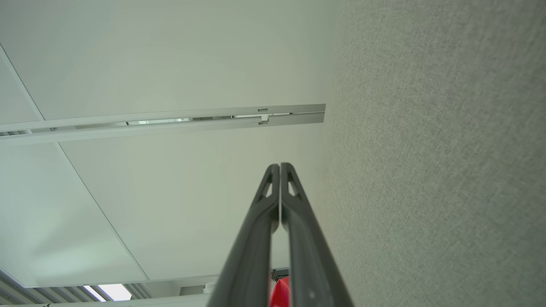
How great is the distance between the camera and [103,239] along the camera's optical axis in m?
1.06

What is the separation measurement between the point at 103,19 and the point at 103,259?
48.55 inches

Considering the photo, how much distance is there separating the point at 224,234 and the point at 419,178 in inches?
42.61

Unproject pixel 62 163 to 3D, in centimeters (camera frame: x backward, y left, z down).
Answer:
(-82.4, 85.5, 4.2)

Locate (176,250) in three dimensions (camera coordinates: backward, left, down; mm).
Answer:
(-1150, 532, 538)

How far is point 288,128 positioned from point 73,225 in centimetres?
115.6

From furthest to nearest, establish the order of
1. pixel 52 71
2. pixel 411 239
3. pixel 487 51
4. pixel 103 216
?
pixel 103 216 → pixel 52 71 → pixel 411 239 → pixel 487 51

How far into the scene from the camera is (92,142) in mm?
795

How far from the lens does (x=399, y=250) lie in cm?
19.4

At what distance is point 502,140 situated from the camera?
0.11 meters

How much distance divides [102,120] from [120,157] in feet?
0.54

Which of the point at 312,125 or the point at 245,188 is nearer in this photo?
the point at 312,125

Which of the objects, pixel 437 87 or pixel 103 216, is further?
pixel 103 216

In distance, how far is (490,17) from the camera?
4.22 inches

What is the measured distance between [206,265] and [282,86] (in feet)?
3.68

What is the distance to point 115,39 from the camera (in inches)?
24.49

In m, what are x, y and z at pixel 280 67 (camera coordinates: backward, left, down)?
(-0.683, -0.024, -0.279)

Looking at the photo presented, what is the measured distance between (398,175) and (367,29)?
0.17 metres

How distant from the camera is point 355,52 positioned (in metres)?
0.27

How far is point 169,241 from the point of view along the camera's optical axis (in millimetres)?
1109

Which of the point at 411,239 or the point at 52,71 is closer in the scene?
the point at 411,239

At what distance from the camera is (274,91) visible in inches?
28.56

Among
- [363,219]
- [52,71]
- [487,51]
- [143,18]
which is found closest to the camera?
[487,51]
